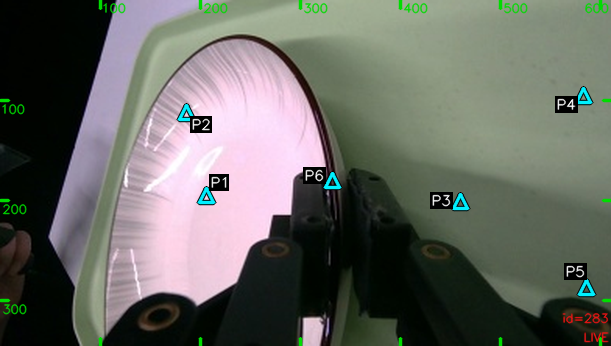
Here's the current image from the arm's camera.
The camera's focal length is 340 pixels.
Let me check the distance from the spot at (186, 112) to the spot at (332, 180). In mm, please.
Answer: 129 mm
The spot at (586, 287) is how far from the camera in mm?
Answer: 78 mm
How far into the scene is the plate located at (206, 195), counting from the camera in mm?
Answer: 192 mm
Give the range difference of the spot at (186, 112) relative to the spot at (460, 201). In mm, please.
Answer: 88 mm
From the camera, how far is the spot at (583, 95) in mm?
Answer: 84 mm
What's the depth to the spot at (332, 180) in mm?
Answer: 89 mm
